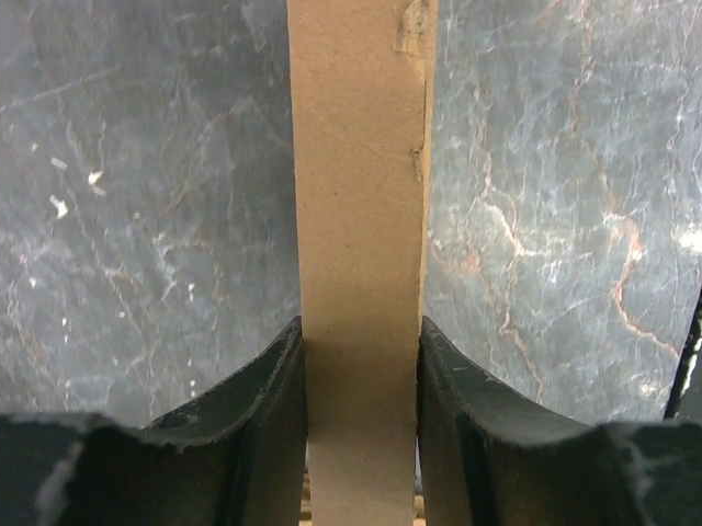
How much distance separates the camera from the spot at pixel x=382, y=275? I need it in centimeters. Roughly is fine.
about 11 cm

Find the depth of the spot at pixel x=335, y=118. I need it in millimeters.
about 102 mm

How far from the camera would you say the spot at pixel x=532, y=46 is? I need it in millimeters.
about 220 mm

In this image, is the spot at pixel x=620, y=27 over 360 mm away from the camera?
no

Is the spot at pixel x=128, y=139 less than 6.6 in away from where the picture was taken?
no

